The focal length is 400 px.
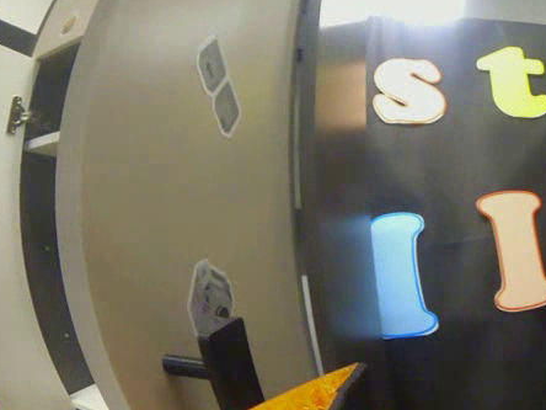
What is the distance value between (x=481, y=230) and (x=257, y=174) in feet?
2.198

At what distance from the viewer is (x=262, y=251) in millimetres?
284

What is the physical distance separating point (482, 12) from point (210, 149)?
1.279 metres

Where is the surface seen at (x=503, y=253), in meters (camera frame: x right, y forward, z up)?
(0.490, 0.733, -0.124)

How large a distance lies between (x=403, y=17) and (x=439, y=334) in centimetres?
95.2

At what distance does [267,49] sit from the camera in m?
0.299

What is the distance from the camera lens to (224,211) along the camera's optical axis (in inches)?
9.45

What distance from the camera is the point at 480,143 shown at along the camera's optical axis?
817 mm

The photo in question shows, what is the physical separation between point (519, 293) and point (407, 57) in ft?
2.398

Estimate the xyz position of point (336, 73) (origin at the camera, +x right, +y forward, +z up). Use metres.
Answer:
(0.062, 0.422, 0.168)

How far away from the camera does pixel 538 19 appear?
1038 millimetres

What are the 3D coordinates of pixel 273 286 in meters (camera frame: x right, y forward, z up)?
(-0.002, 0.291, -0.067)

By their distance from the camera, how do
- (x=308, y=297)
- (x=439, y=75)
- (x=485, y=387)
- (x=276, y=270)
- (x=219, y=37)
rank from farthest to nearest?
(x=439, y=75) > (x=485, y=387) > (x=308, y=297) > (x=276, y=270) > (x=219, y=37)

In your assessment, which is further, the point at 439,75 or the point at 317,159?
the point at 439,75

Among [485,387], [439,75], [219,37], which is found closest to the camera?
[219,37]

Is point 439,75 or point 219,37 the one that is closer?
point 219,37

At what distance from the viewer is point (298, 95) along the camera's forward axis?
0.350 meters

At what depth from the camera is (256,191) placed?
0.934ft

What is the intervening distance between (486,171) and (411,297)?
1.228ft

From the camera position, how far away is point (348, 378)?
13.5 centimetres

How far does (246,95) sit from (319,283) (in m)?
0.186

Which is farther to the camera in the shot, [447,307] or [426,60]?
[426,60]

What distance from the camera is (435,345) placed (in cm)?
73.3
